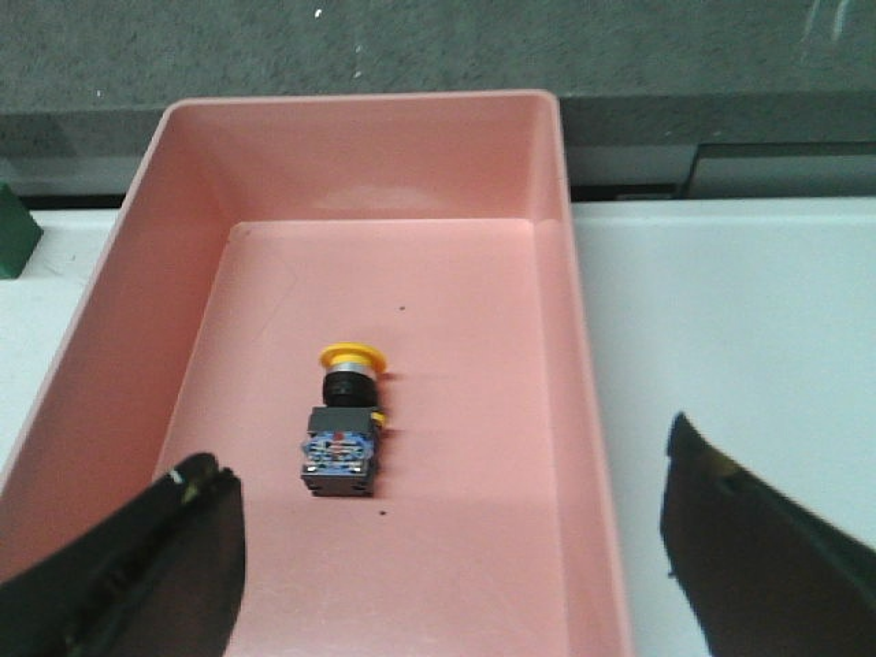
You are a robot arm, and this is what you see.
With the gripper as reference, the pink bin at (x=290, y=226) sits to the left.
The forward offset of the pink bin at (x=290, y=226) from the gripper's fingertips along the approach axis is thirty-eight centimetres.
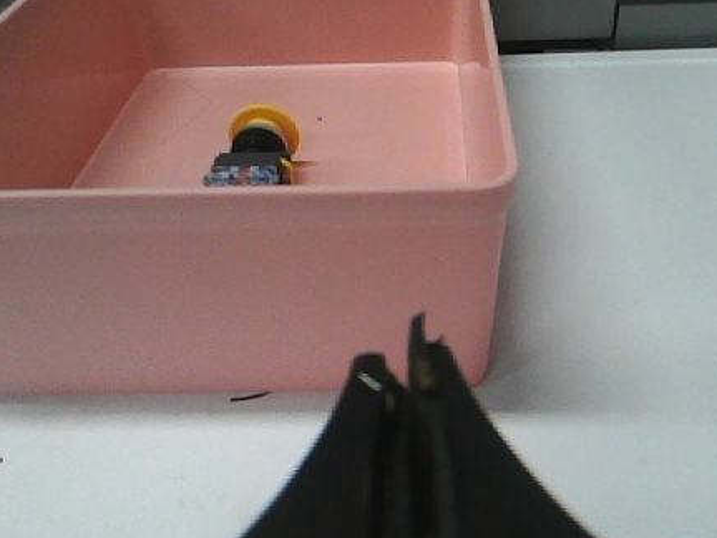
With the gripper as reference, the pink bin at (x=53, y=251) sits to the left.
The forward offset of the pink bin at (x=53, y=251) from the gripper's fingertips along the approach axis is sixteen centimetres.
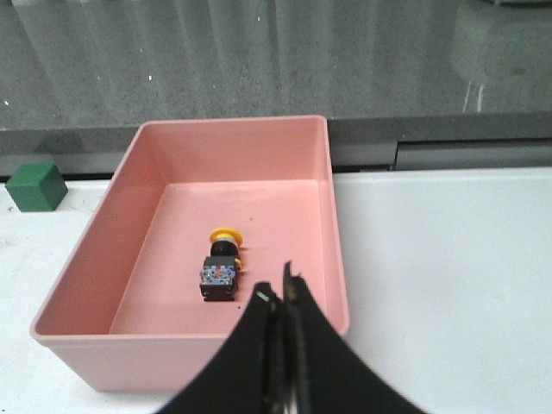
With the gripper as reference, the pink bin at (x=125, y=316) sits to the left.
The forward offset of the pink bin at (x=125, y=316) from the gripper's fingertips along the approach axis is twenty-seven centimetres.
